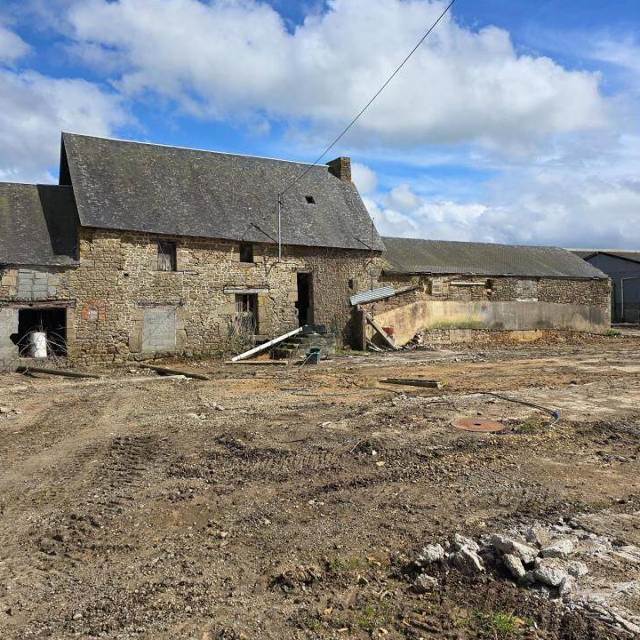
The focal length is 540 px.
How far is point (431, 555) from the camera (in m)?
4.039
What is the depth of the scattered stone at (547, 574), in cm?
367.2
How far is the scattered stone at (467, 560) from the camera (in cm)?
391.4
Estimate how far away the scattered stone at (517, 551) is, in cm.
397.5
